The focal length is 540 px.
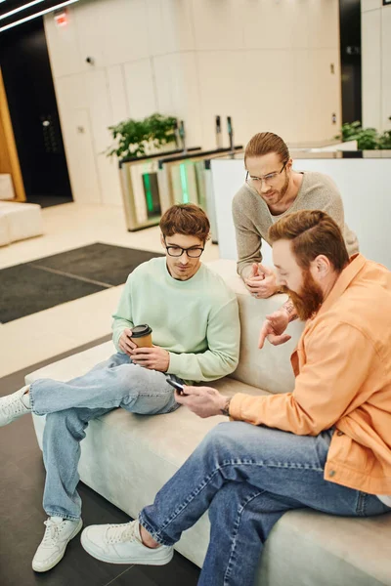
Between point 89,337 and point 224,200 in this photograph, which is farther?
point 224,200

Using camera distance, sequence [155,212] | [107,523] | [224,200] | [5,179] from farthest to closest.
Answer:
[5,179] → [155,212] → [224,200] → [107,523]

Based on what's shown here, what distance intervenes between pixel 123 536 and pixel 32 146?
39.9 ft

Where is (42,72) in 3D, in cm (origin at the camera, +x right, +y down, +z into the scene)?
(-322, -464, 1140)

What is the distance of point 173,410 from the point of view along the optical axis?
87.2 inches

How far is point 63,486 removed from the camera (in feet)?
6.77

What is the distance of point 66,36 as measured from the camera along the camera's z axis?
10.3 m

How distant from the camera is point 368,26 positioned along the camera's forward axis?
297 inches

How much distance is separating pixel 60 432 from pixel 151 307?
0.62 m

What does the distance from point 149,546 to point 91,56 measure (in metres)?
9.88

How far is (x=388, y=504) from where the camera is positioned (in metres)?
1.47

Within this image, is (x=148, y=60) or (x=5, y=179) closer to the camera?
(x=148, y=60)

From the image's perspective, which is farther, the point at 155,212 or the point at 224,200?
the point at 155,212

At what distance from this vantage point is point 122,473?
2.15 meters

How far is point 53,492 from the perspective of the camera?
2.05 m

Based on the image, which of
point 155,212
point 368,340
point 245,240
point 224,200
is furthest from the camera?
point 155,212

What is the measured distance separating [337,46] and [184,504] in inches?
452

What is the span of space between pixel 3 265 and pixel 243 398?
601 cm

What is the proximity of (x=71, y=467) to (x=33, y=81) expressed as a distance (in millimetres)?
11427

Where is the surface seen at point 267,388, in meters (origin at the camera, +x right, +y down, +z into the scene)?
(0.32, 0.42, 2.38)

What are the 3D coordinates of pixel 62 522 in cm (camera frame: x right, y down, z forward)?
(-51, 88, 208)

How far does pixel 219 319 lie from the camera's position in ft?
7.30

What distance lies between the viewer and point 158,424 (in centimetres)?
210
